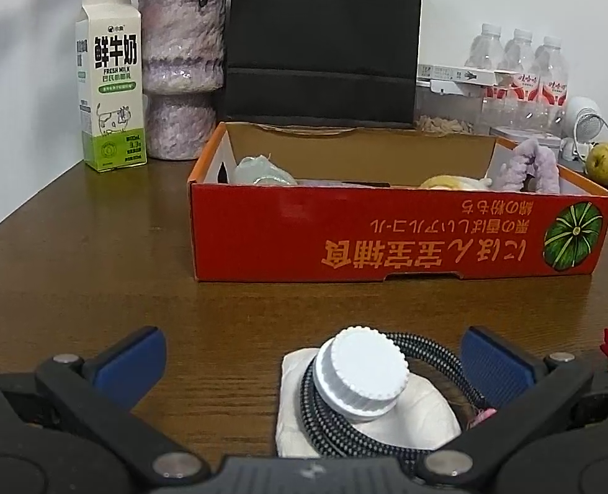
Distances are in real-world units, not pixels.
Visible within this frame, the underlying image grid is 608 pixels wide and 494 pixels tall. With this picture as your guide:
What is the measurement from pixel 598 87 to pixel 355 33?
0.516 metres

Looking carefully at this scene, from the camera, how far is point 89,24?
1.553ft

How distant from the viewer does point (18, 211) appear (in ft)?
1.383

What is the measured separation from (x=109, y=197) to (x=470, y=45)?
0.599 m

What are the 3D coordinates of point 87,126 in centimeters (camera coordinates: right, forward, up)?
(-28.2, 54.0, 15.2)

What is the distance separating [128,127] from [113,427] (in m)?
0.557

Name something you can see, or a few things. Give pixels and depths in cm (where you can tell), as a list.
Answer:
- milk carton (110, 82): 52.0 cm
- red cardboard box (397, 231): 30.7 cm
- green fruit (607, 164): 58.9 cm
- white bottle (366, 383): 18.1 cm
- purple cloth (537, 169): 36.1 cm
- coiled braided cable (435, 352)

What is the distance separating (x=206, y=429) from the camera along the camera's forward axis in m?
0.196

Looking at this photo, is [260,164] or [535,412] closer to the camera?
[535,412]

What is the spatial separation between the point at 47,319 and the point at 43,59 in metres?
0.586

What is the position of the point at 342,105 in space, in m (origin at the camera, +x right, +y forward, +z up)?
(0.051, 0.601, 0.189)

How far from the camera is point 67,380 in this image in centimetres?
8.5

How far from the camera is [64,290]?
29.5cm

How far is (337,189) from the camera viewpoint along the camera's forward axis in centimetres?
29.0

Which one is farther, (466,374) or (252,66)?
(252,66)

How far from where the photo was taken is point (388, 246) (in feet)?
1.023

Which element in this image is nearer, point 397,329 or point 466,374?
point 466,374

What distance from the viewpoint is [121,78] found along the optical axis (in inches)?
20.77
